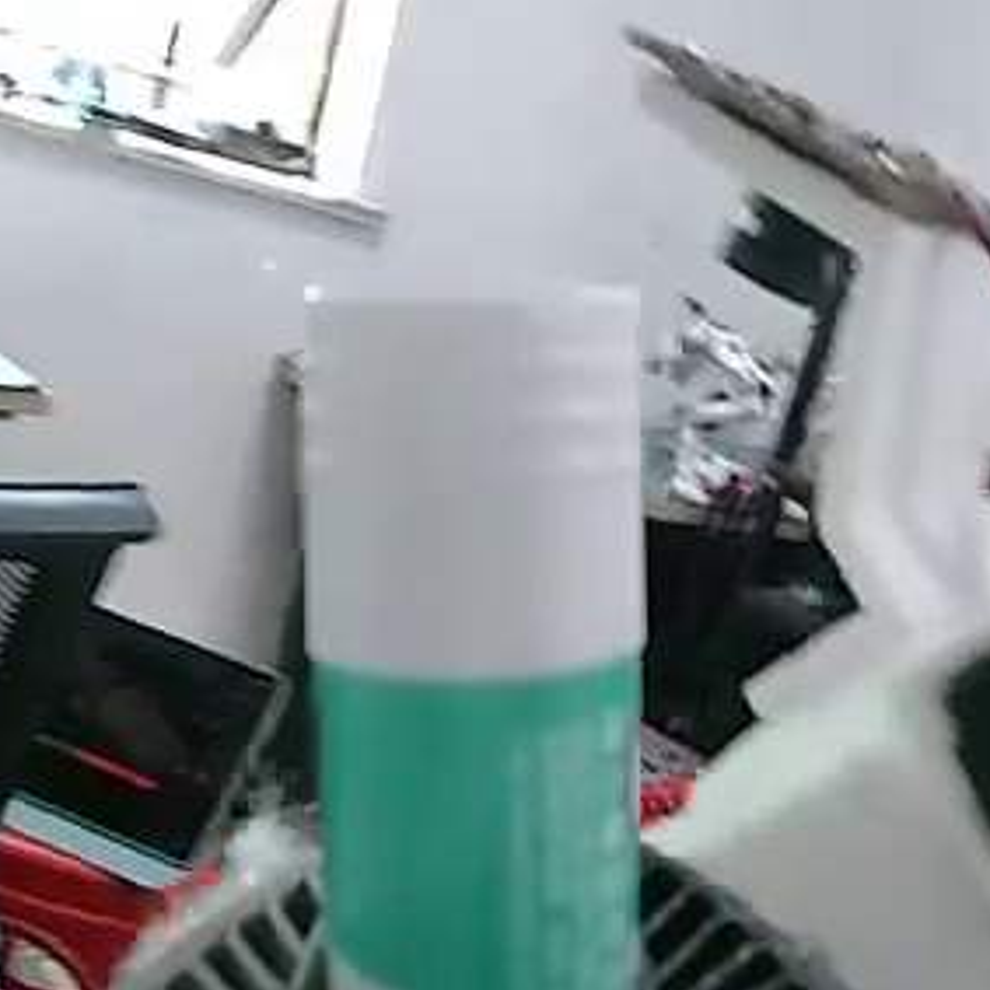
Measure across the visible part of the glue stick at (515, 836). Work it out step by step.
Real span ≈ 2.1 cm
Opposite edges: (323, 836), (634, 836)
Apparent span = 634 - 323 = 311 px
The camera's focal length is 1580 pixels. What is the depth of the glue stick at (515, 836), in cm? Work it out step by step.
Depth = focal length × real span / apparent span = 1580 × 2.1 / 311 = 10.7 cm
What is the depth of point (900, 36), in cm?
259.5
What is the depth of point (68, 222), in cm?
201.6
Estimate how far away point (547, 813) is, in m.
0.101
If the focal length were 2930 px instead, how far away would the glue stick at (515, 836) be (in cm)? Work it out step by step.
Depth = focal length × real span / apparent span = 2930 × 2.1 / 311 = 19.8 cm
